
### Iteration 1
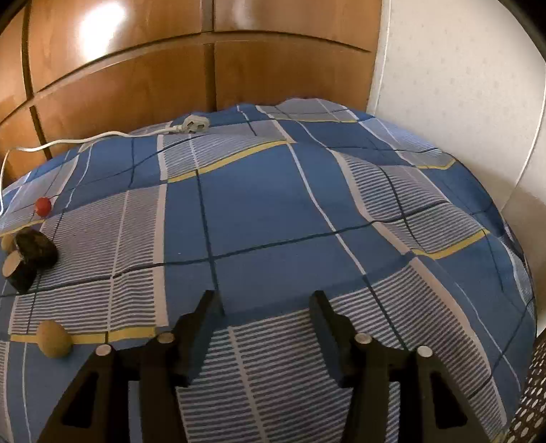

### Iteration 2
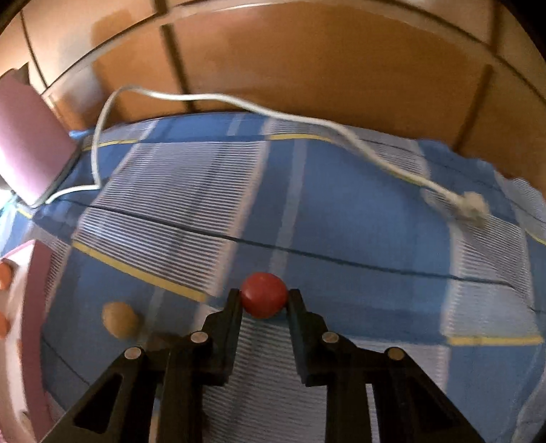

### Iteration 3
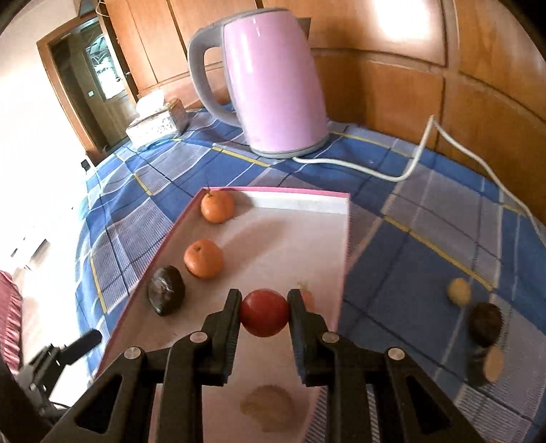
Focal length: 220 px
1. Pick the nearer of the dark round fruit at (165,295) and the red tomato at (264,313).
the red tomato
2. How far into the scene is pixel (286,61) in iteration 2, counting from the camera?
around 0.208 m
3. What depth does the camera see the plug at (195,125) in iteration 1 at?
around 0.279 m
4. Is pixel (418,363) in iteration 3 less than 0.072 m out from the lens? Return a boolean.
false
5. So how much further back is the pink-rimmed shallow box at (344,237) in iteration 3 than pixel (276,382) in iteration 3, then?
around 0.060 m
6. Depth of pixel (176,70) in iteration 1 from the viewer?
around 0.308 m
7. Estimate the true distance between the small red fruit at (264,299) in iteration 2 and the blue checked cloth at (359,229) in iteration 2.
around 0.088 m
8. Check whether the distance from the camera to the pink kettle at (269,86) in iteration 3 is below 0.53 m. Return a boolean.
true
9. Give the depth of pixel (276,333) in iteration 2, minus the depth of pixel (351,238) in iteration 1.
-0.047 m
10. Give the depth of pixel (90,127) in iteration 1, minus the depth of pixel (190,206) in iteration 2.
0.121 m
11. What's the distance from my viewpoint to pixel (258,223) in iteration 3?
around 0.256 m
